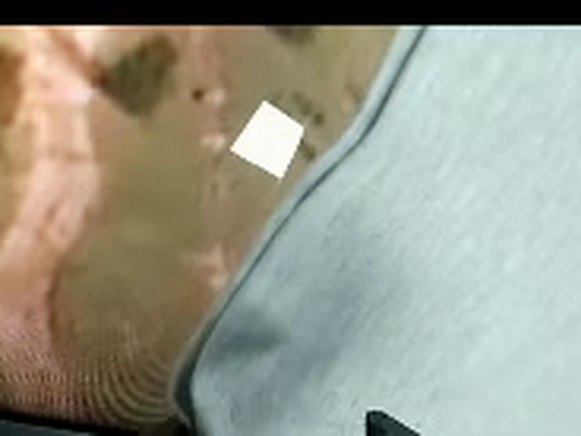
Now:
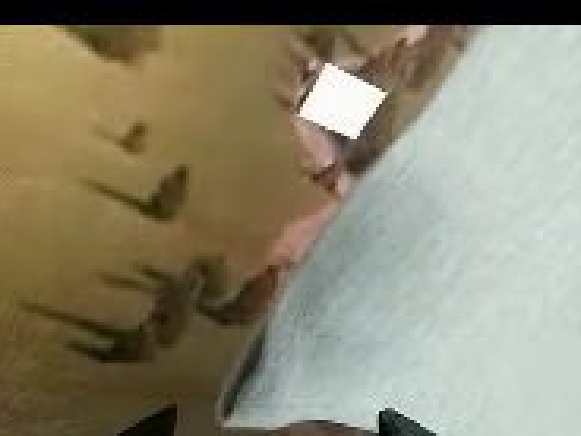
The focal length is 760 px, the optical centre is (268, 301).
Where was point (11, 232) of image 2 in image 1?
out of view
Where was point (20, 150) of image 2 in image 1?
out of view
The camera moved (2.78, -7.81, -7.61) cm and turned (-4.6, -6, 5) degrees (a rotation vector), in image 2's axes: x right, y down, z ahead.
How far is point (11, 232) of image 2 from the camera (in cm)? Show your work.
Same point in image 1: out of view, so can't triangulate
Estimated depth ≈ 17.6 cm
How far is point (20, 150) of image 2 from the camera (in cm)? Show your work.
Same point in image 1: out of view, so can't triangulate
Estimated depth ≈ 16.6 cm
